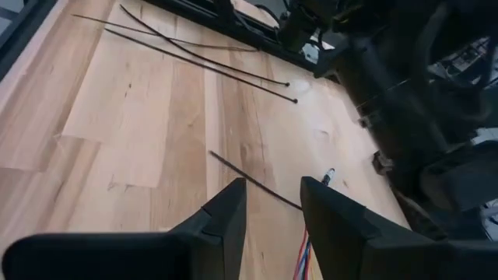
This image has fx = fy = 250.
**Question:** From the camera's view, which way, left or right, would the thin dark strip located at [135, 19] need to slide to meet the gripper?
(A) left
(B) right
**Answer:** B

**Question:** Nudging the thin dark plastic ziptie located at [213, 154] sideways with fingers on its right side in the camera's view: away from the gripper or toward the gripper?
(A) toward the gripper
(B) away from the gripper
**Answer:** B

**Question:** If the thin dark plastic ziptie located at [213, 154] and the thin dark strip located at [135, 19] traded places, would the thin dark plastic ziptie located at [213, 154] end up to the right or left of the thin dark strip located at [135, 19]?
(A) right
(B) left
**Answer:** B

